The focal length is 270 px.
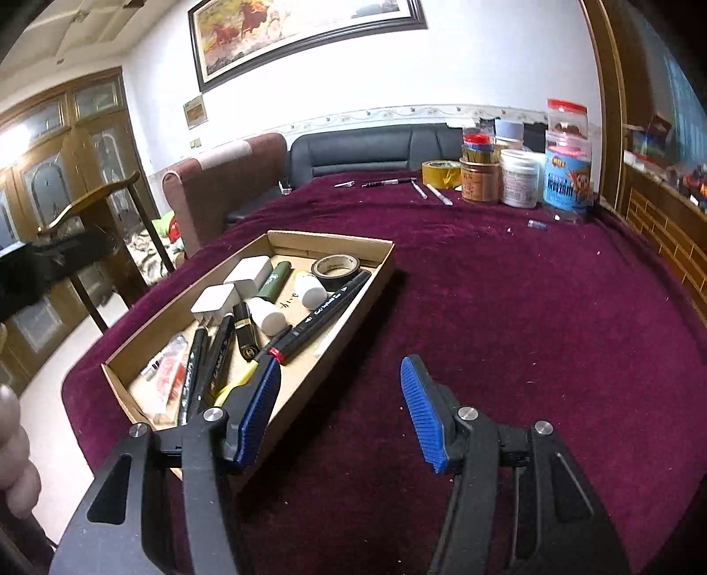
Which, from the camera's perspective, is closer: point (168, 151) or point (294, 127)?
point (294, 127)

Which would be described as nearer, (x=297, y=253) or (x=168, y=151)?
(x=297, y=253)

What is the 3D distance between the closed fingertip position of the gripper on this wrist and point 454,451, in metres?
0.075

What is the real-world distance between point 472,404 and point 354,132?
1.638 m

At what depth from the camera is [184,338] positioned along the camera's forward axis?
0.862ft

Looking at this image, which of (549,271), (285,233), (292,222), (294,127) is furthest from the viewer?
(294,127)

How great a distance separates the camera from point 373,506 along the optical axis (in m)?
0.123

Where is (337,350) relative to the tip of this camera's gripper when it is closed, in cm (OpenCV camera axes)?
(-0.2, 1.0, 8.2)

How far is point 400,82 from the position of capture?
127.0 cm

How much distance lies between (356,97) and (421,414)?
1847mm

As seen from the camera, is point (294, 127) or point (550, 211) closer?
point (550, 211)

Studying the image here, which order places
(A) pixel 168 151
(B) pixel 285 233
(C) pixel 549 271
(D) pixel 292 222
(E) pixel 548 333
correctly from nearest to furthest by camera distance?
(E) pixel 548 333, (C) pixel 549 271, (B) pixel 285 233, (D) pixel 292 222, (A) pixel 168 151

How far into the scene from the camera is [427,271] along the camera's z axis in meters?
0.306

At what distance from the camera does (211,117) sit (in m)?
1.793

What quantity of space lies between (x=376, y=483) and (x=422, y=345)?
0.121 meters

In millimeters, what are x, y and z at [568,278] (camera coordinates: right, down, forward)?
(280, -15, 247)

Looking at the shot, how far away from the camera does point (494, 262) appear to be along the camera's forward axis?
299 millimetres

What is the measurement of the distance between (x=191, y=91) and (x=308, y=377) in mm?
2685

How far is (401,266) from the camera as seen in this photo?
0.323 metres

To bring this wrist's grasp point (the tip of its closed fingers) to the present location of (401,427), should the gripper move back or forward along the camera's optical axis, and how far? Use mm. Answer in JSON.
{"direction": "forward", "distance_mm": 36}

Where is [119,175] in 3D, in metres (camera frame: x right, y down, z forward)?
(-2.376, -1.251, 2.035)

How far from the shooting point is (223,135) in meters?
1.865

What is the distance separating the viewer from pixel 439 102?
4.150 ft

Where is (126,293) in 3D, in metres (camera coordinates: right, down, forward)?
(-0.724, 0.007, 0.722)

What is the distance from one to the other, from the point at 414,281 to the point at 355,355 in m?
0.119

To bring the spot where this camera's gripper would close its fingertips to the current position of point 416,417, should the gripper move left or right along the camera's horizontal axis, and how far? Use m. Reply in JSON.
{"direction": "right", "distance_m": 0.026}

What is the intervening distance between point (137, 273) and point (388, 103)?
5.282ft
